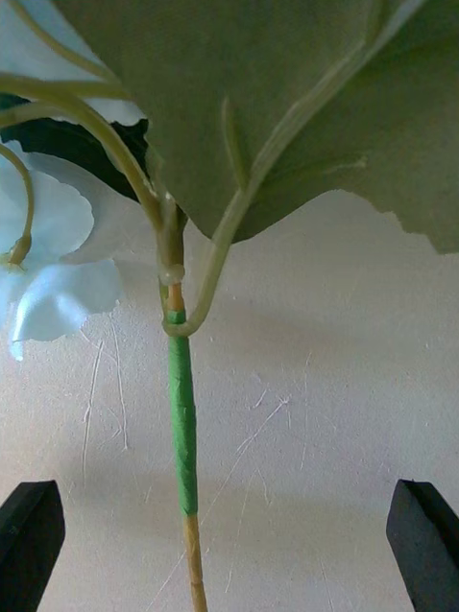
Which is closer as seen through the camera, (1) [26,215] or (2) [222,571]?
(1) [26,215]

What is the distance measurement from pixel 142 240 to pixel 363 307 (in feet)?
0.204

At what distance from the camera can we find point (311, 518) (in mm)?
114

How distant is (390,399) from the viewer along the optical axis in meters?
0.108

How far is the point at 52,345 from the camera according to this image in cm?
10.4

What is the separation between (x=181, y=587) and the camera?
118 millimetres

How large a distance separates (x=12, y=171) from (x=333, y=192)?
0.082 m

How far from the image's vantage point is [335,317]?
0.339 feet

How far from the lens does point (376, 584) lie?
119 mm

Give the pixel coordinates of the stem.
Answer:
[181, 392]

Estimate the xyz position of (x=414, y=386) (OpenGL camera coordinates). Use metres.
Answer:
(0.053, -0.023, -0.107)

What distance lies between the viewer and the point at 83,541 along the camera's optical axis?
0.114 m

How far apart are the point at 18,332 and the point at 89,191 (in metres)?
0.042

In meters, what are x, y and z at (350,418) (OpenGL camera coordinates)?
(0.035, -0.033, -0.109)

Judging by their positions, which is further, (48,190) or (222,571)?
(222,571)

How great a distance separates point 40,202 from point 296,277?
69mm

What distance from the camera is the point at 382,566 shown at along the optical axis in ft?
0.387
